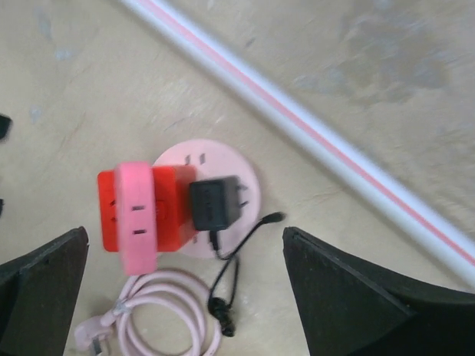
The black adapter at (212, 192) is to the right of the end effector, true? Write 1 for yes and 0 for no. 1
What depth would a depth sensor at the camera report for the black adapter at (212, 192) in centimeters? 20.9 centimeters
